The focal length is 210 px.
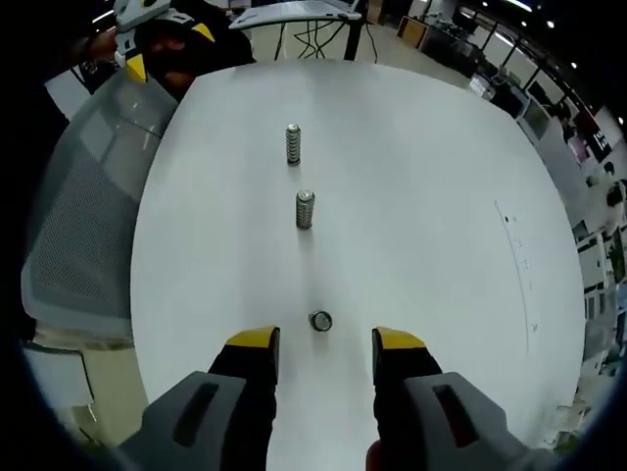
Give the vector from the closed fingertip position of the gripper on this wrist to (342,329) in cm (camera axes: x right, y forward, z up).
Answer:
(1.6, 6.0, -2.4)

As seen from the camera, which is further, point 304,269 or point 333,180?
point 333,180

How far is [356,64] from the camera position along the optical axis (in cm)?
38.5

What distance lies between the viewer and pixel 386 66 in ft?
1.328

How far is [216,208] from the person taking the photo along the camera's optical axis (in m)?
0.216

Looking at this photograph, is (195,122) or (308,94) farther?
(308,94)

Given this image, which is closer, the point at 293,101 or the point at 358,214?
the point at 358,214

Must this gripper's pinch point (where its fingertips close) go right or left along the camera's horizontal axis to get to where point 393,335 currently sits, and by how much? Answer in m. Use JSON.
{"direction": "right", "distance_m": 0.032}

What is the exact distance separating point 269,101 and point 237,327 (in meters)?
0.342

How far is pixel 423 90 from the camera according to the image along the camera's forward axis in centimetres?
37.5

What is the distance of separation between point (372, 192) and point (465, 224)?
14.7cm

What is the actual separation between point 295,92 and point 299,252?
0.975 ft

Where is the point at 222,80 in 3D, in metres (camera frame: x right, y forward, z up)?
(-0.218, 0.321, 0.352)

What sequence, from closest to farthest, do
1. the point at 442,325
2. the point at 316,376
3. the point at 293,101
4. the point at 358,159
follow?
1. the point at 316,376
2. the point at 442,325
3. the point at 358,159
4. the point at 293,101

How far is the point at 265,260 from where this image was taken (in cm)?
20.2

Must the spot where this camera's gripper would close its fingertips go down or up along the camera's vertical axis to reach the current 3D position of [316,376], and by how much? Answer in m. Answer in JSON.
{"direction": "down", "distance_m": 0.068}

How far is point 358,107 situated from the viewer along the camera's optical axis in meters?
0.304

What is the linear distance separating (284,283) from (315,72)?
17.17 inches

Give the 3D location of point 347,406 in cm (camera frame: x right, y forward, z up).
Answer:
(2.6, 15.6, -16.6)

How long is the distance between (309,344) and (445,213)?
0.234 metres

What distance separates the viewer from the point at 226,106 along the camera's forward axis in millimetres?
283

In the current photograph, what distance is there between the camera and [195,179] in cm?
22.8

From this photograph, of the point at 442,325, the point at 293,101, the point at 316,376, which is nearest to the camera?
the point at 316,376

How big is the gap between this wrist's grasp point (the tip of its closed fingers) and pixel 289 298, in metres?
0.074

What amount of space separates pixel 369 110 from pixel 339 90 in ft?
0.256

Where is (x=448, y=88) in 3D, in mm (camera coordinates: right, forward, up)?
(392, 421, 465)

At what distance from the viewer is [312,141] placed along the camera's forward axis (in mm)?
262
